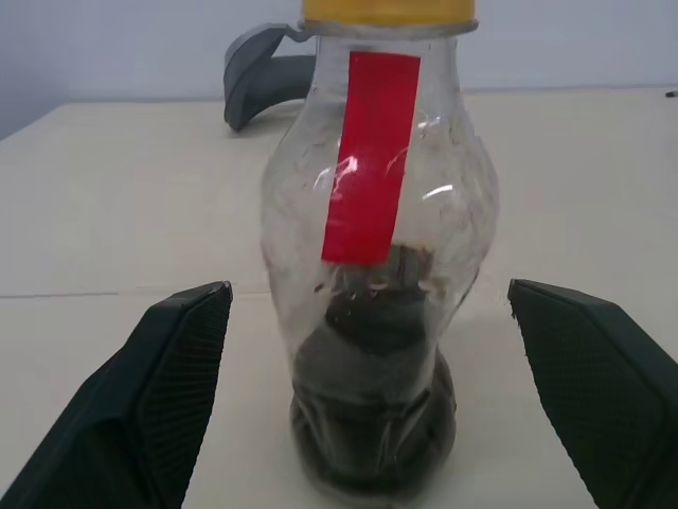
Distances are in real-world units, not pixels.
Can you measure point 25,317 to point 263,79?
~29.8 centimeters

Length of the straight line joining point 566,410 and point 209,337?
~7.0 centimeters

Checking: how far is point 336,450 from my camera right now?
~13.2 centimeters

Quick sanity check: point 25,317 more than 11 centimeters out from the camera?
yes

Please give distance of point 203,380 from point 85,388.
~2.3 centimeters

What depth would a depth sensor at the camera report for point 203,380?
~8.0 centimeters

